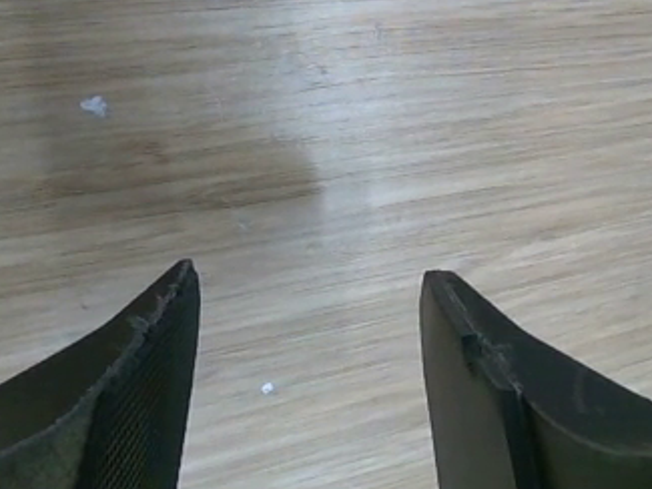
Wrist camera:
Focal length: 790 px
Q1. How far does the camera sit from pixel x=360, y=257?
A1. Its depth is about 18.0 cm.

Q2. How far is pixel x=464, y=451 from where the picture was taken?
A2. 10.9 cm, roughly.

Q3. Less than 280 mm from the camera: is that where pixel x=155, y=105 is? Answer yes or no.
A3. Yes.

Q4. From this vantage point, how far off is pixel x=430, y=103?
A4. It's roughly 17.1 cm from the lens.

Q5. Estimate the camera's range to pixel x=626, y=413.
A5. Around 8.0 cm.

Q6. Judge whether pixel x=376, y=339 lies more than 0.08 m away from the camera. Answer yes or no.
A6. Yes.

